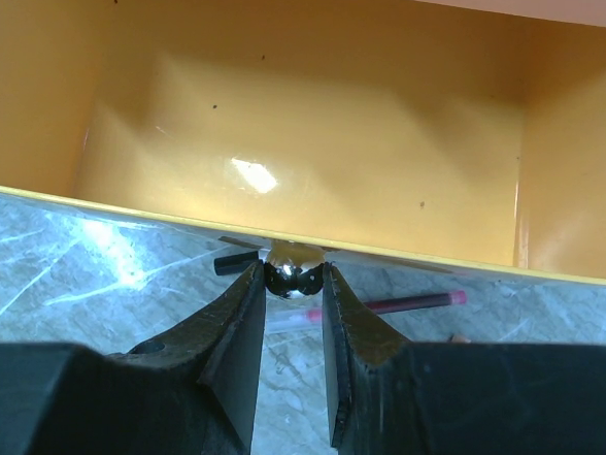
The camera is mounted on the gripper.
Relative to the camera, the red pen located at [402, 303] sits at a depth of 281 millimeters.
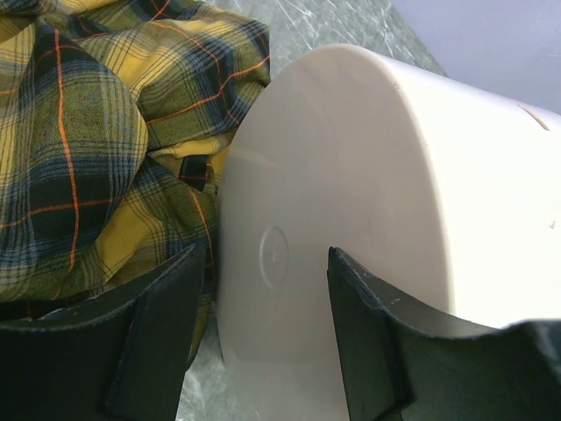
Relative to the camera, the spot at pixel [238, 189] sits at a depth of 240 millimeters.
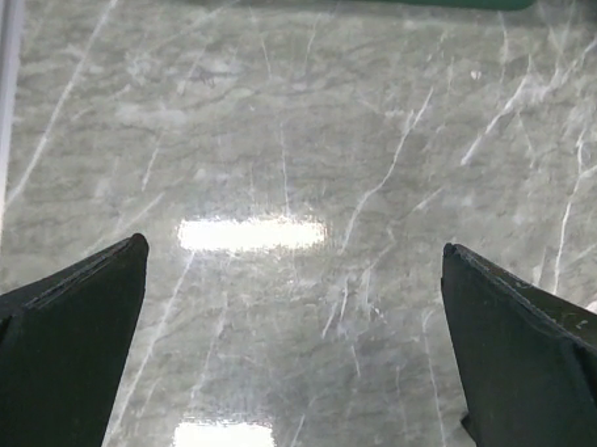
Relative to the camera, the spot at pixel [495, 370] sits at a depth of 106 millimeters.
